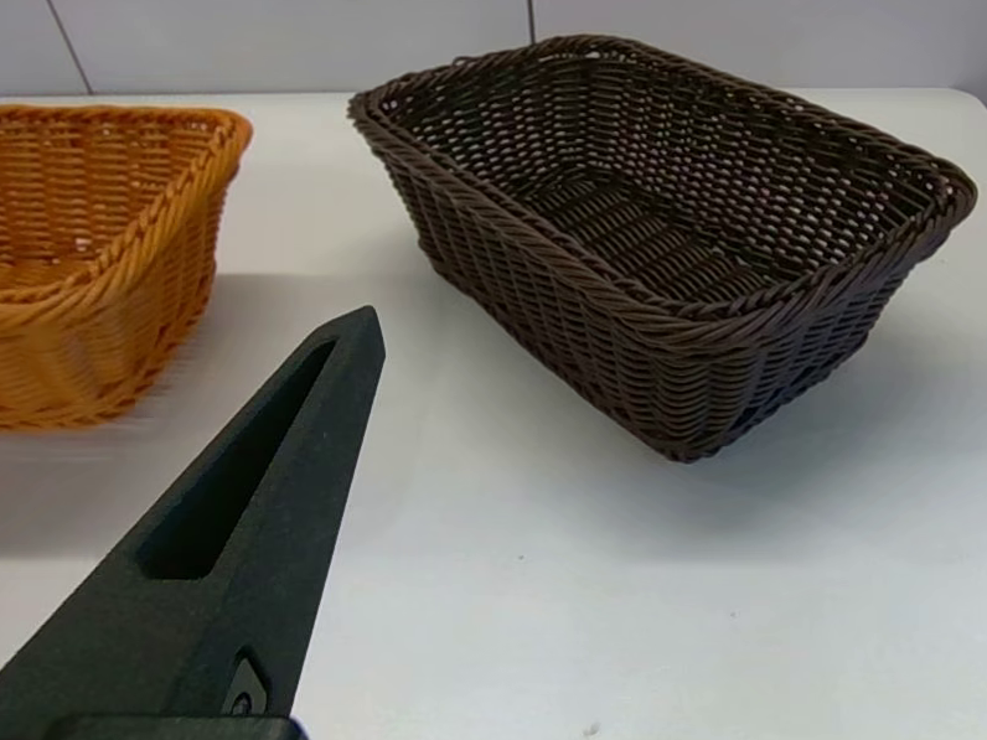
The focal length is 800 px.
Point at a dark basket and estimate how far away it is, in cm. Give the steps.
Position in the image: (661, 210)
Edge pixels: (513, 337), (728, 73)
Size in the image = √((728 - 513)² + (337 - 73)²) = 340 px
Actual size ≈ 19.1 cm
Depth = focal length × actual size / size in the image = 800 × 19.1 / 340 = 44.9 cm
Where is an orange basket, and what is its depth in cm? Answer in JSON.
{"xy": [5, 247], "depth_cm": 47.1}
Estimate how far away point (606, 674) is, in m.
0.28
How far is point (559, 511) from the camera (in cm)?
33.2
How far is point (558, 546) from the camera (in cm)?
31.8
